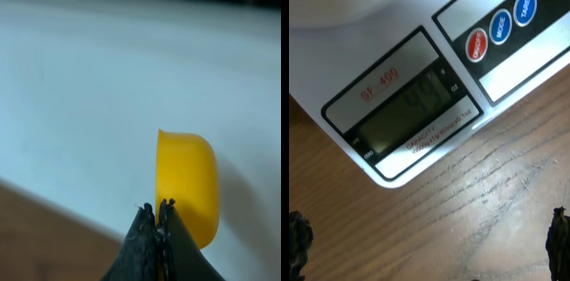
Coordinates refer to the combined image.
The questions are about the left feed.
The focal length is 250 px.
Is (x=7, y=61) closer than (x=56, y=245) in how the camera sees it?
Yes

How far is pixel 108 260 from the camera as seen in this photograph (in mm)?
439

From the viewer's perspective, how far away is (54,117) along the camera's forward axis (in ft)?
1.182

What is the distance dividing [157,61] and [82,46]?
0.289ft

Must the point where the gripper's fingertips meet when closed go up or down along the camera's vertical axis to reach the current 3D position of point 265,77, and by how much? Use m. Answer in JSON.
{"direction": "up", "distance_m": 0.088}

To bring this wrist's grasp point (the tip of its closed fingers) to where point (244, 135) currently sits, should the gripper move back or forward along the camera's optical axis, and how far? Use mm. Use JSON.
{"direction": "forward", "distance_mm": 148}

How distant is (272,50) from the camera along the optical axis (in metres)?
0.197

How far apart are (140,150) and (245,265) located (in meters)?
0.220

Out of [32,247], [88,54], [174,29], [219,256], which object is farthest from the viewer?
[32,247]

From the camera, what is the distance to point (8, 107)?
397 mm

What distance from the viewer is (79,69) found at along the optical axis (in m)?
0.293

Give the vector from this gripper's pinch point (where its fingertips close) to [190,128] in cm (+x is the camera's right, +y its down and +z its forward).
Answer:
(4.9, -4.7, 17.1)

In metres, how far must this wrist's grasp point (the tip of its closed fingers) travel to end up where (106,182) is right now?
0.300

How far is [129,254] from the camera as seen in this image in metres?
0.065

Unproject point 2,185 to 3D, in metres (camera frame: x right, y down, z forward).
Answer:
(-0.307, 0.100, 0.571)

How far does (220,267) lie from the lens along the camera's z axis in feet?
1.241

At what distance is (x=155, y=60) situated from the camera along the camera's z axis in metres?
0.245

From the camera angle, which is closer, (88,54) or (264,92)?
(264,92)

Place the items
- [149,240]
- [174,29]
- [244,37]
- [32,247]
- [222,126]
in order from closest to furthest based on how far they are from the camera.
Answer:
[149,240], [244,37], [174,29], [222,126], [32,247]

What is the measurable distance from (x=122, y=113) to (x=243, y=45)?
149 millimetres

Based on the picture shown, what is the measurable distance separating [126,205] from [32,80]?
8.88 inches

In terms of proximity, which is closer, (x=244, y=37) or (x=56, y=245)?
(x=244, y=37)

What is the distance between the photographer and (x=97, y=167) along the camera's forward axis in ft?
1.239

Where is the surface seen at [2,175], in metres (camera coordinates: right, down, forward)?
(-0.295, 0.074, 0.551)

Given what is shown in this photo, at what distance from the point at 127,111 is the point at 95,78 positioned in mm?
52

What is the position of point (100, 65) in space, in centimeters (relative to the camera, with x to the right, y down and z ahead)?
(-4.3, -8.1, 27.7)

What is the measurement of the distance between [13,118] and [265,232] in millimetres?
398
